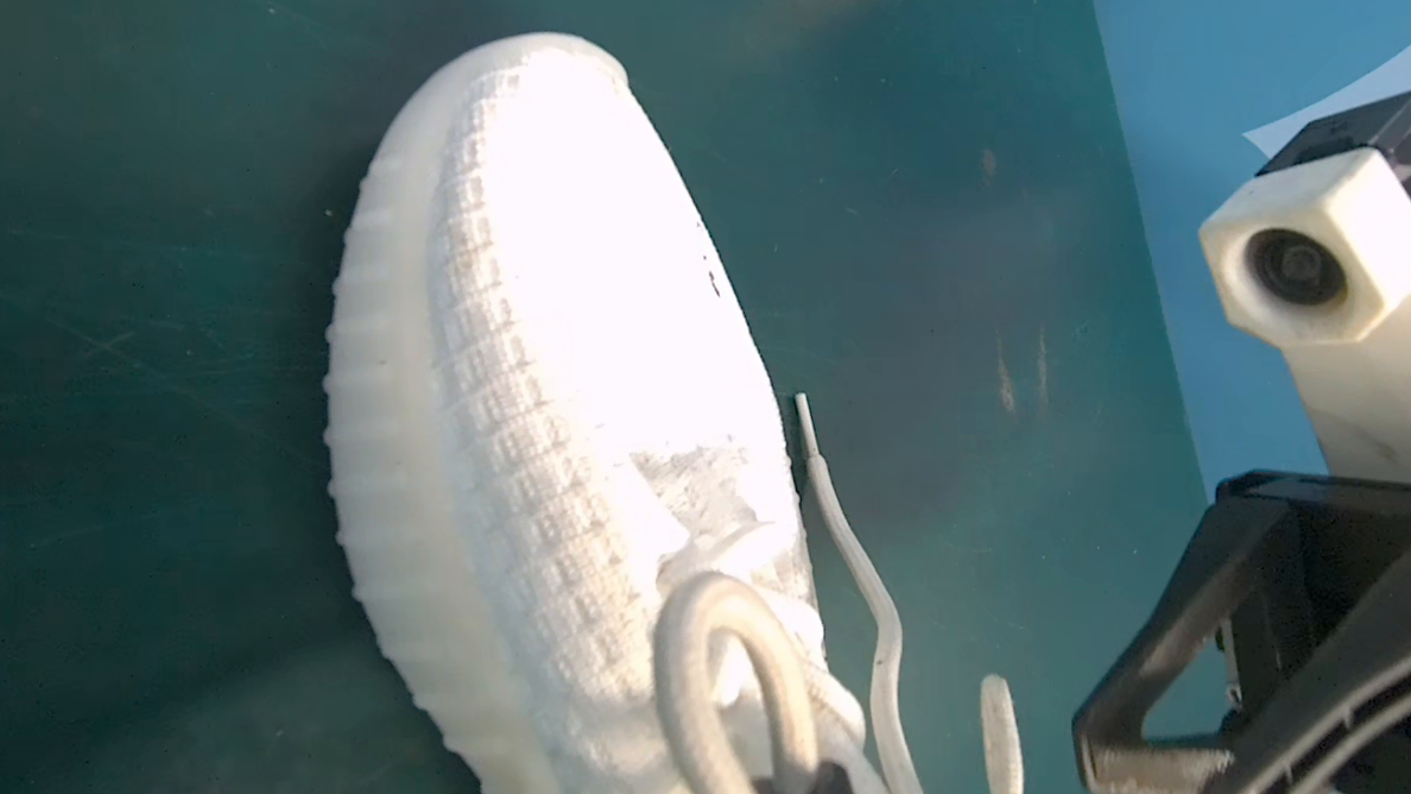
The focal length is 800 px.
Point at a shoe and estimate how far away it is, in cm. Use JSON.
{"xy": [556, 417], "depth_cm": 11.9}
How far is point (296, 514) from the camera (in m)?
0.121
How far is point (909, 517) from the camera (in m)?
0.258
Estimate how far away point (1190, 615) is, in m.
0.177
